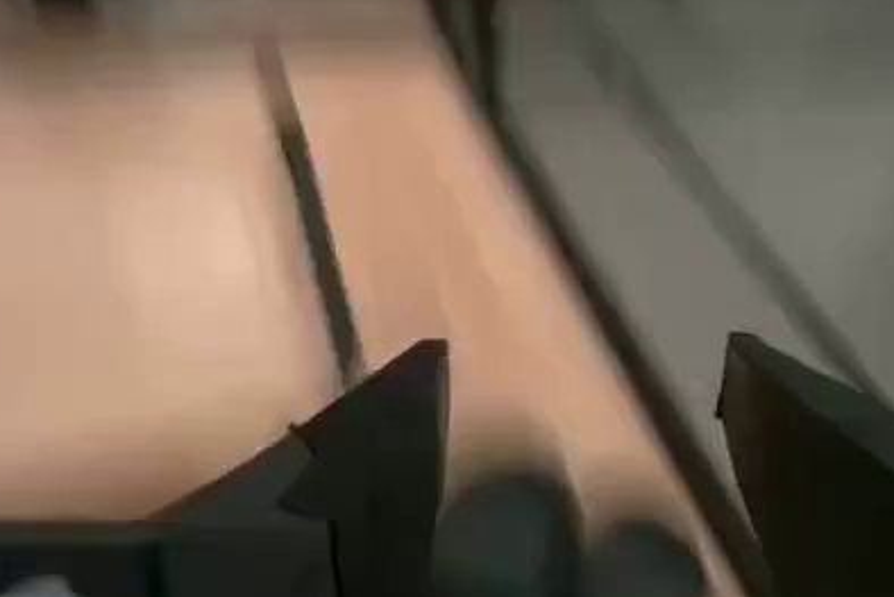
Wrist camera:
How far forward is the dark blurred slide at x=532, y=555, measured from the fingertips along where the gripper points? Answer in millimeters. 213
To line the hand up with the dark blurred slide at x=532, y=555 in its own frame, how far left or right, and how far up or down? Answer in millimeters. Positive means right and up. (1, -237)
